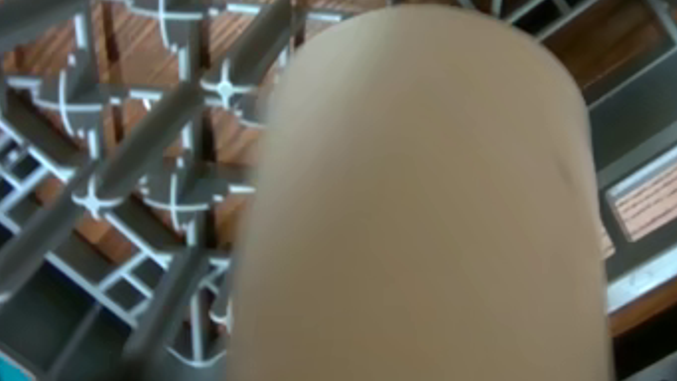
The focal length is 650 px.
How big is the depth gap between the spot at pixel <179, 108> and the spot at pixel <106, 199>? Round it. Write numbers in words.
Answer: Five centimetres.
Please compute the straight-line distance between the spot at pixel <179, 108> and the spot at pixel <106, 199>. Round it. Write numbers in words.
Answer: Six centimetres.
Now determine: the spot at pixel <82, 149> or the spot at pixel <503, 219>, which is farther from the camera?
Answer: The spot at pixel <82, 149>.
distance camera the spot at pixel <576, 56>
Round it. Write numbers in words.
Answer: Twenty-three centimetres.
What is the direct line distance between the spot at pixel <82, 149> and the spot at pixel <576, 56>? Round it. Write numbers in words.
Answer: Twenty centimetres.
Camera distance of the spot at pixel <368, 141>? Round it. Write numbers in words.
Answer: Nine centimetres.
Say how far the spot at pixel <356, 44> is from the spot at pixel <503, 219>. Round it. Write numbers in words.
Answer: Four centimetres.
